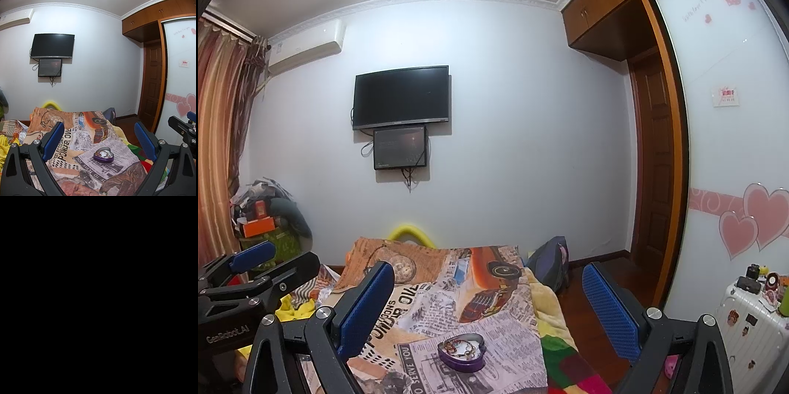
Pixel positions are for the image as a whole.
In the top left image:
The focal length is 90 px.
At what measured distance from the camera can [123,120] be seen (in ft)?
7.259

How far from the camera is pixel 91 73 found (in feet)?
5.439

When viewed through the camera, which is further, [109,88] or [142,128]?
[109,88]

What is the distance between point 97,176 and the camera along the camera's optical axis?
0.277 metres

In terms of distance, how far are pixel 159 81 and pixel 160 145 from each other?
209.1 centimetres

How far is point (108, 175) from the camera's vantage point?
0.285m

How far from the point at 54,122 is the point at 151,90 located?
2036 millimetres

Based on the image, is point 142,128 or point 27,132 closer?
point 142,128

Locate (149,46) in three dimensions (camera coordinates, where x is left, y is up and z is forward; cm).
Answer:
(-128.1, 128.0, 175.6)

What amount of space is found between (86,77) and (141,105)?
156.2cm

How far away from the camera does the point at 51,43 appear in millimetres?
1176

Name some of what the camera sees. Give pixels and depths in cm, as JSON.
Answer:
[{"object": "newspaper-print cloth", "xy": [75, 135], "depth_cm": 54.1}, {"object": "purple heart-shaped tin", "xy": [103, 155], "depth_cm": 41.0}, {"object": "TV", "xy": [52, 46], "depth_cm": 120.2}]

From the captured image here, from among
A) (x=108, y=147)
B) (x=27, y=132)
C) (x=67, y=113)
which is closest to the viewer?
(x=108, y=147)

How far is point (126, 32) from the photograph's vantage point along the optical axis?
62.70 inches

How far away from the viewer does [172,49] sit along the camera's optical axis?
2.737 feet

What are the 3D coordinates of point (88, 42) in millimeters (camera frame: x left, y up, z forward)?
(173, 1033, 1500)

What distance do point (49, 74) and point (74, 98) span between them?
610 mm

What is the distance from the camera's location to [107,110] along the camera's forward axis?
5.944 ft
